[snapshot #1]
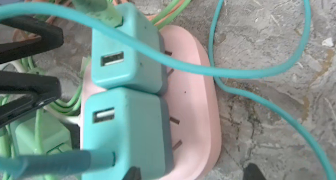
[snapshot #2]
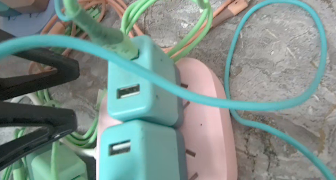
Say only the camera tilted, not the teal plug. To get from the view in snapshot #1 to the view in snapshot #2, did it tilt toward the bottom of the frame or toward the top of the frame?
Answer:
toward the top of the frame
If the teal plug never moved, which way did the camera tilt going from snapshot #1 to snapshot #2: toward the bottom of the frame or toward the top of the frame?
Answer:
toward the top of the frame
